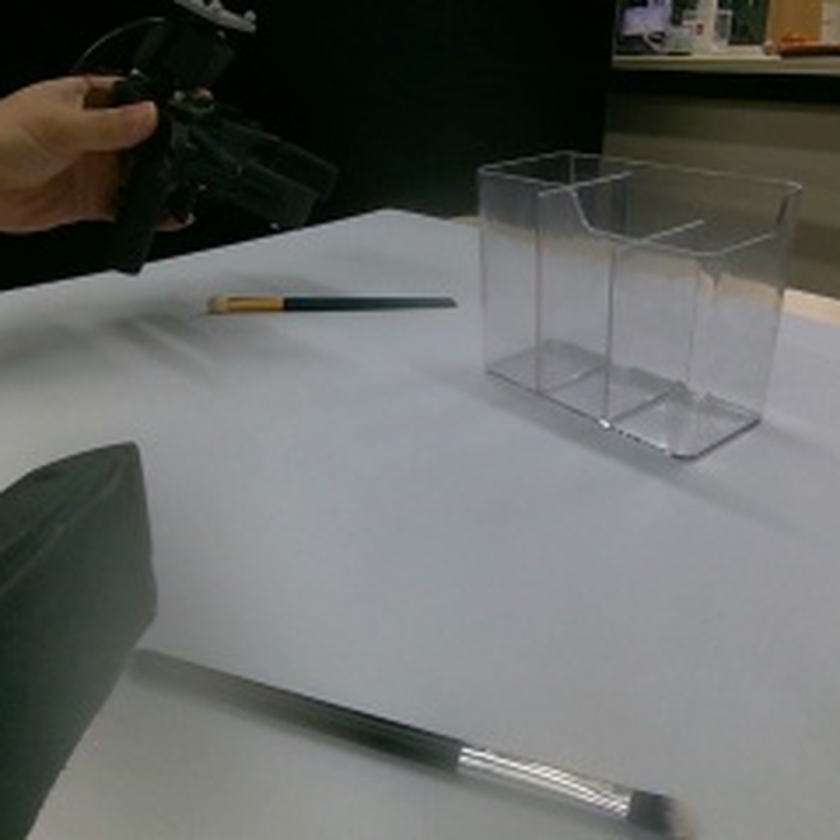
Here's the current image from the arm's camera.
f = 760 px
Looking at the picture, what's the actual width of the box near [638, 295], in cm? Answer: 13.4 centimeters
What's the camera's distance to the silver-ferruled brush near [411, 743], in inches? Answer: 7.3 inches
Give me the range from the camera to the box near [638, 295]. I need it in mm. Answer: 292 millimeters
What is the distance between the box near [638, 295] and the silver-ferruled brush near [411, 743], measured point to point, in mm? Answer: 184 millimeters
